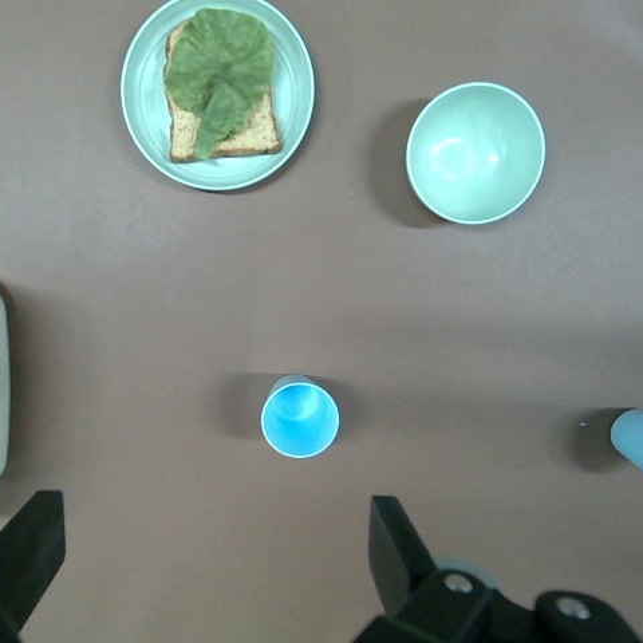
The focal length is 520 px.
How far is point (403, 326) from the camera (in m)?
0.585
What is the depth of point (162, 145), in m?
0.555
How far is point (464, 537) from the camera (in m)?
0.618
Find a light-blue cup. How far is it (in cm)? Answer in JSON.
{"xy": [298, 414], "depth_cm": 59.5}
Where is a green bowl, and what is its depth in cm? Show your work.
Location: (477, 139)
Edge pixels: (416, 123), (536, 183)
Apparent size = √((536 − 416)² + (183 − 123)²) = 134 px
True size ≈ 13.3 cm
Distance = focal length × true size ÷ apparent size = 520 × 13.3 ÷ 134 = 51.6 cm
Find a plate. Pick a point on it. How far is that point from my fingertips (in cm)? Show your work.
Where the fingertips would meet: pixel (218, 523), depth ≈ 16.4 cm
Plate: pixel (292, 81), depth ≈ 54.6 cm
Forward = object depth − fingertip depth = 54.6 − 16.4 = 38.2 cm
Right of the fingertips ≈ 5.5 cm
Down from the fingertips ≈ -32.2 cm
Distance = √(forward² + right² + down²) = √(38.2² + 5.5² + (-32.2)²) = 50.3 cm
